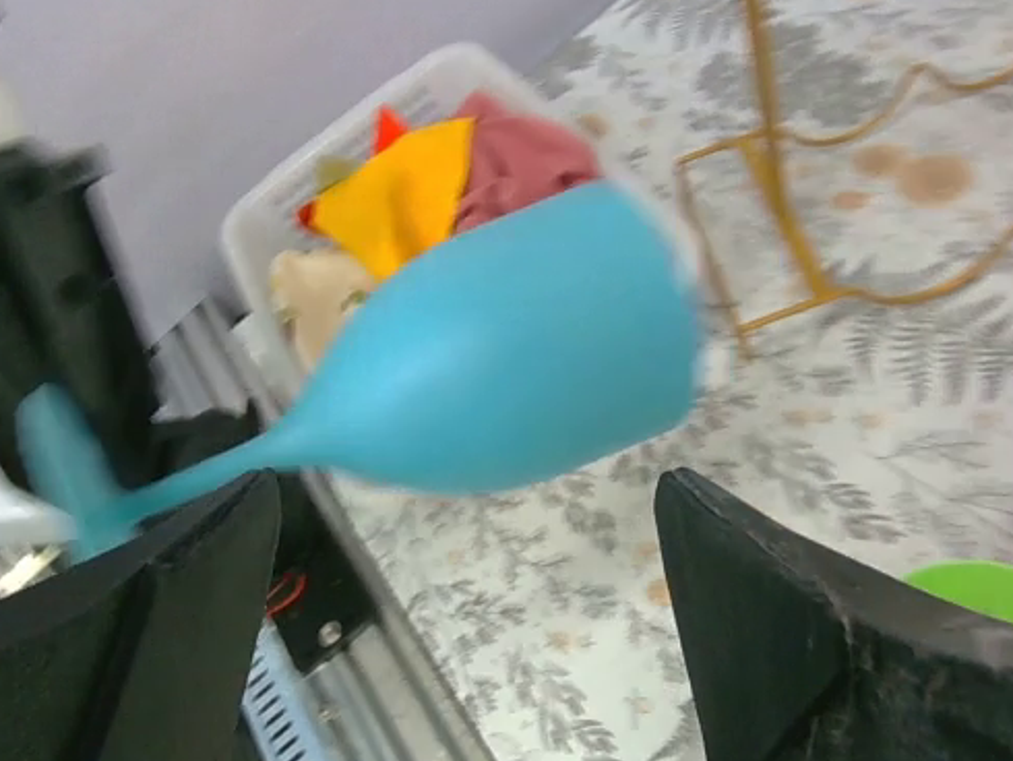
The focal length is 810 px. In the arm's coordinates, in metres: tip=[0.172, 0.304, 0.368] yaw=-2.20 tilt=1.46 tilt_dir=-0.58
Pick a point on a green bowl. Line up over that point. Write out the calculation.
Green bowl: pixel (1009, 592)
Going straight down, the gripper lands at: (753, 755)
Offset right in the image ≈ 0.114 m
Offset up in the image ≈ 0.025 m
Image right, in the arm's axes = (cos(yaw), sin(yaw)) = (cos(-2.20), sin(-2.20)) = (-0.589, -0.808)
Image up, in the arm's axes = (-sin(yaw), cos(yaw)) = (0.808, -0.589)
Move = offset right * image right + offset up * image up = 0.114 * (-0.589, -0.808) + 0.025 * (0.808, -0.589) = (-0.047, -0.107) m
Target = tip + move = (0.172, 0.304) + (-0.047, -0.107) = (0.125, 0.197) m
Length of the move = sqrt((-0.047)^2 + (-0.107)^2) = 0.117 m
Lined up to begin with (within 0.02 m)? 0.117 >= 0.02, so no
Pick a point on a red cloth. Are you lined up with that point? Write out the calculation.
Red cloth: pixel (528, 158)
Going straight down, the gripper lands at: (753, 755)
Offset right in the image ≈ -0.068 m
Offset up in the image ≈ 0.370 m
Image right, in the arm's axes = (cos(yaw), sin(yaw)) = (cos(-2.20), sin(-2.20)) = (-0.589, -0.808)
Image up, in the arm's axes = (-sin(yaw), cos(yaw)) = (0.808, -0.589)
Move = offset right * image right + offset up * image up = -0.068 * (-0.589, -0.808) + 0.370 * (0.808, -0.589) = (0.339, -0.163) m
Target = tip + move = (0.172, 0.304) + (0.339, -0.163) = (0.511, 0.141) m
Length of the move = sqrt(0.339^2 + (-0.163)^2) = 0.376 m
Lined up (within 0.02 m)? 0.376 >= 0.02, so no
